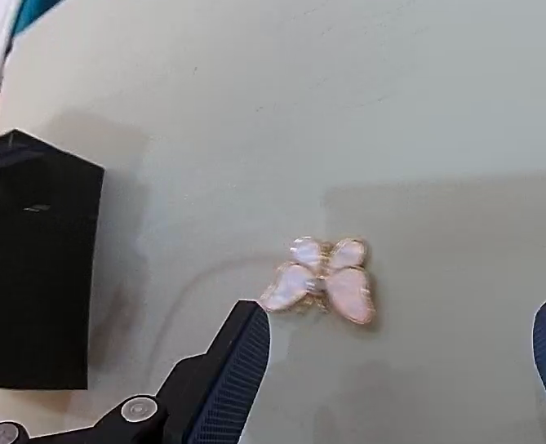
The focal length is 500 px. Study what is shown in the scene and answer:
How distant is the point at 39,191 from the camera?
6.76 inches

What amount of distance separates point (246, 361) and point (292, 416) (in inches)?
2.73

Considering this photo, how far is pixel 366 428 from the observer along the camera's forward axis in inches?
5.92

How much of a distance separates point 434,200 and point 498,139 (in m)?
0.028

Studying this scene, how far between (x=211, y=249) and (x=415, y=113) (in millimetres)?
96

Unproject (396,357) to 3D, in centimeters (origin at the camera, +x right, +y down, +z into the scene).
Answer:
(3.7, 4.3, 15.0)

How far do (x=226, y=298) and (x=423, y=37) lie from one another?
12.3cm

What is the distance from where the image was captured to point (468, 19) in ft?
0.522

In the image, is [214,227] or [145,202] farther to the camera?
[145,202]

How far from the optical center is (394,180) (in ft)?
0.536

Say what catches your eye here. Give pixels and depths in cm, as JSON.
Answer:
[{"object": "table", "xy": [472, 12], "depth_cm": 15.9}]

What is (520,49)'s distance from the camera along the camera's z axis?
0.145 meters

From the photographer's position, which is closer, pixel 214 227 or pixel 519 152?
pixel 519 152

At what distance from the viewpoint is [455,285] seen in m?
0.144

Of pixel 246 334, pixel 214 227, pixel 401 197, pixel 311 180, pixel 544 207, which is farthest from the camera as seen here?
pixel 214 227

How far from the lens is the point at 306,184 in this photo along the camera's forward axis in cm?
18.4

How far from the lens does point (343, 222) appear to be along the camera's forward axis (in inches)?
6.75

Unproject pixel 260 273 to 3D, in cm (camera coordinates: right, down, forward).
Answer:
(-0.5, 1.9, 18.7)
